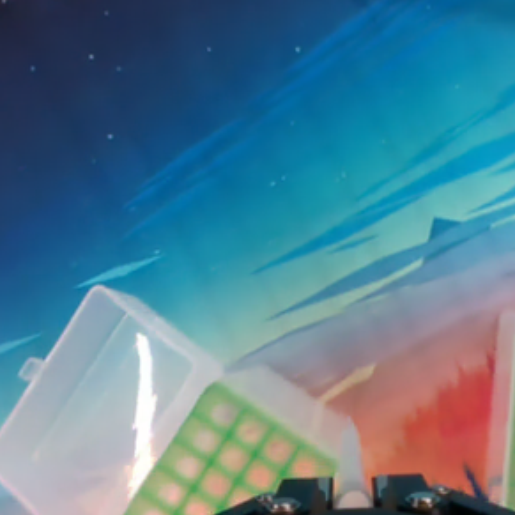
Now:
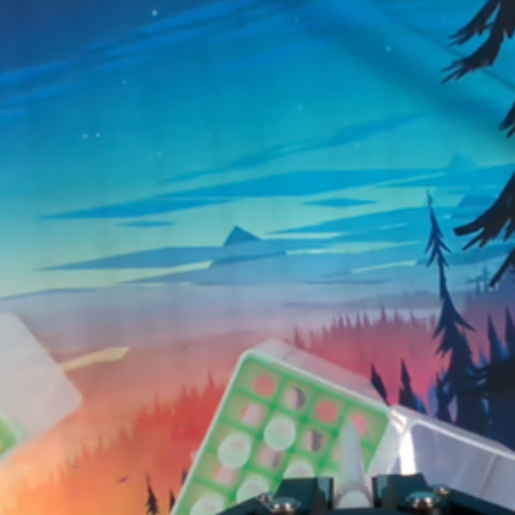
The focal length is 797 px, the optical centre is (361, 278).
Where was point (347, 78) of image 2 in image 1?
[494, 43]
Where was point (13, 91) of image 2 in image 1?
[195, 165]
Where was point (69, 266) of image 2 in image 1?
[297, 305]
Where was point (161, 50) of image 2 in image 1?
[314, 80]
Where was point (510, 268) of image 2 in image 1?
out of view
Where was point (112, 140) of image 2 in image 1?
[297, 178]
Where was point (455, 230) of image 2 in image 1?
out of view
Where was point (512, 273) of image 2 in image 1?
out of view
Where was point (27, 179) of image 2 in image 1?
[234, 240]
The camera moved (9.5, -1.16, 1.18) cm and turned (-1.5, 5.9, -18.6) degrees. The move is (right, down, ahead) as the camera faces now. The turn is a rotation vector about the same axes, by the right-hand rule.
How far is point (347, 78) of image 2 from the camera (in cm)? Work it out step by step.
Match in image 1: (494, 43)
Lens distortion: small
Without the rotation = (494, 43) rotated by (1.5, -5.9, 18.6) degrees = (483, 66)
Disparity in x = 483 - 347 = 136 px
Pixels from centre = 483 - 361 = 122 px
Depth = (focal length × move right - pixels from centre × move ahead) / disparity = (797 × 9.5 - 122 × 1.18) / 136 = (7571.5 - 143.96) / 136 = 7427.54 / 136 = 54.6 cm
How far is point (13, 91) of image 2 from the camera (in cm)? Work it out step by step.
Match in image 1: (195, 165)
Lens distortion: small
Without the rotation = (195, 165) rotated by (1.5, -5.9, 18.6) degrees = (158, 79)
Disparity in x = 158 - 13 = 145 px
Pixels from centre = 158 - 361 = -203 px
Depth = (focal length × move right - pixels from centre × move ahead) / disparity = (797 × 9.5 - (-203) × 1.18) / 145 = (7571.5 - (-239.54)) / 145 = 7811.04 / 145 = 53.9 cm
